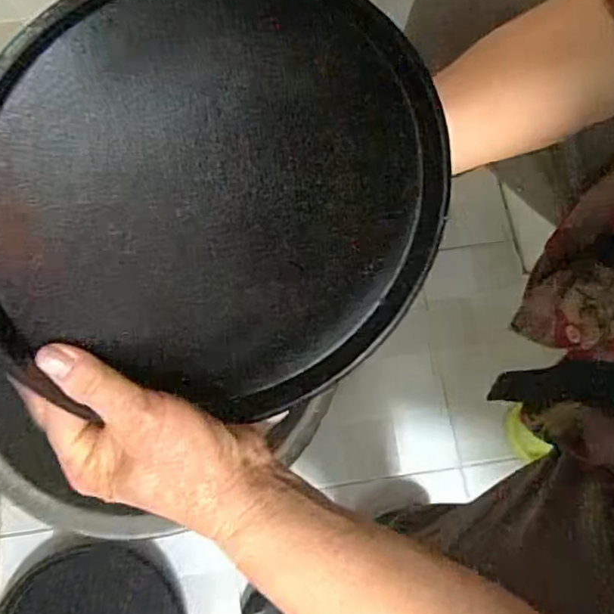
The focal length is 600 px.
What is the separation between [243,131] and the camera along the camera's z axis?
290mm

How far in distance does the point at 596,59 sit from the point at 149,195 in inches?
10.36

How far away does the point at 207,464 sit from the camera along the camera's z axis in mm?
293

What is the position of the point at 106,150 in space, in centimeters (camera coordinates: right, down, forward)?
(-9.3, -7.3, 27.3)

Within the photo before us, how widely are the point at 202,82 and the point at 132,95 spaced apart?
0.103 ft

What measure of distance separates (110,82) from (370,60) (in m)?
0.118

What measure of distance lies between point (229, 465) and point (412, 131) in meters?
0.191

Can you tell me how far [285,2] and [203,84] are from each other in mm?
53

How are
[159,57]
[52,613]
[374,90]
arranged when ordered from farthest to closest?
1. [52,613]
2. [374,90]
3. [159,57]

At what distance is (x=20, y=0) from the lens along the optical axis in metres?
0.709

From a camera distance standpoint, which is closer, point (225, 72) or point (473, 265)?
point (225, 72)

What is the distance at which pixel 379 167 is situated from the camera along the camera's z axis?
31.5 centimetres

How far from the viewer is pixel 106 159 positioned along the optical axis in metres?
0.276

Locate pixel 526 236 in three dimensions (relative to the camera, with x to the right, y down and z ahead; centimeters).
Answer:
(32.2, -10.6, 86.2)

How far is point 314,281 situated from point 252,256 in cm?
4.0

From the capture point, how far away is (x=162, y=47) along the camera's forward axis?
0.246 metres

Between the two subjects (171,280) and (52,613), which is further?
(52,613)

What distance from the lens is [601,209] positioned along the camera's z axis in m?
0.386

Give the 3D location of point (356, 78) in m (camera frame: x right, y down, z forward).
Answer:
(0.024, -0.111, 0.279)

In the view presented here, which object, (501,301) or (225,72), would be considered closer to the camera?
(225,72)

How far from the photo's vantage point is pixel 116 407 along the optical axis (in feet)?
0.940

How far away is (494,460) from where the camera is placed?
31.70 inches

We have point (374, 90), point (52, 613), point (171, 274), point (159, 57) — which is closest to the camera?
point (159, 57)
